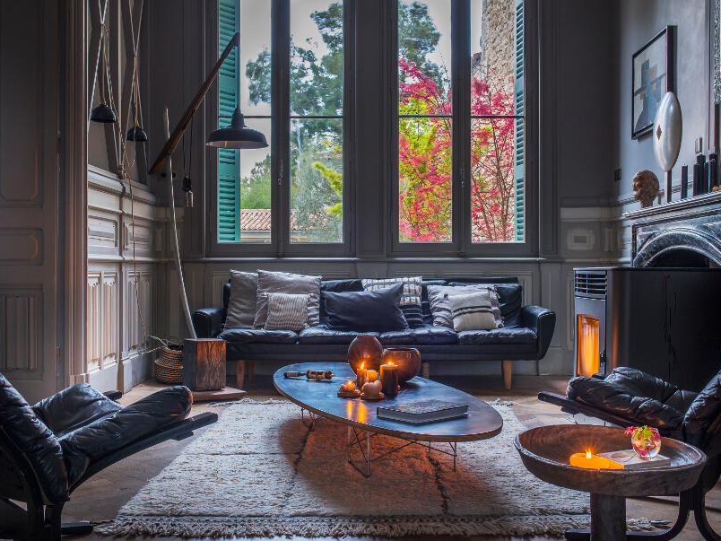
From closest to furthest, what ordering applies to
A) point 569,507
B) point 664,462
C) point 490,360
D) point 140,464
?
point 664,462, point 569,507, point 140,464, point 490,360

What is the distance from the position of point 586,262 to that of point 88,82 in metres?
4.18

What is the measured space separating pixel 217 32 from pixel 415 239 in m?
2.56

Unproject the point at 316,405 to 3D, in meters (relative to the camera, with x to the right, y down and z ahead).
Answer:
(-0.19, 0.58, 2.52)

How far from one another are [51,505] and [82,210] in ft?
7.61

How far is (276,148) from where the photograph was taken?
522 cm

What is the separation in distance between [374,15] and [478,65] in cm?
103

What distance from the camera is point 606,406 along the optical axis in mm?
2216

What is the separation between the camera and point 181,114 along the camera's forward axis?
5136 mm

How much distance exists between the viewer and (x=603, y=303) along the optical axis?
361cm

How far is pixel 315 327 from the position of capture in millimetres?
4530

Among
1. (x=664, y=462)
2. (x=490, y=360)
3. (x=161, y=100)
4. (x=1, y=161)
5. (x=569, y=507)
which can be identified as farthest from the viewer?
(x=161, y=100)

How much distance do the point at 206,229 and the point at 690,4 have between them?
13.2 feet

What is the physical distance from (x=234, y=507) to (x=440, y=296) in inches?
115

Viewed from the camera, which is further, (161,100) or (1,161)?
(161,100)

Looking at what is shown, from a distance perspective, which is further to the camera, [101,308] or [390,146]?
[390,146]

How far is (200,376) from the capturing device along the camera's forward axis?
3987 millimetres

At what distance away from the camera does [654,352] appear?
10.0 ft

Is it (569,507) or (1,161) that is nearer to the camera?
(569,507)

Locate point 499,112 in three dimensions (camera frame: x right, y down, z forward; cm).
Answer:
(126, -143, 526)

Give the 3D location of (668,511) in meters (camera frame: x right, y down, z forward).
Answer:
(1.14, 0.89, 2.15)

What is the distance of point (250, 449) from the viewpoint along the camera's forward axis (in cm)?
282

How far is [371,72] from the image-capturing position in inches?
203
